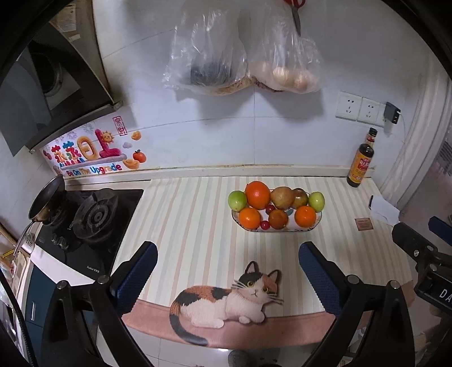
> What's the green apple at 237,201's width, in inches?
2.2 inches
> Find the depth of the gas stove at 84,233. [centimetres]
47.1 centimetres
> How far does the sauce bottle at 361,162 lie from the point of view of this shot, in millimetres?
478 millimetres
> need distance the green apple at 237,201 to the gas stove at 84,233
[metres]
0.580 metres
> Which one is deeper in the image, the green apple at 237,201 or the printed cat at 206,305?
The green apple
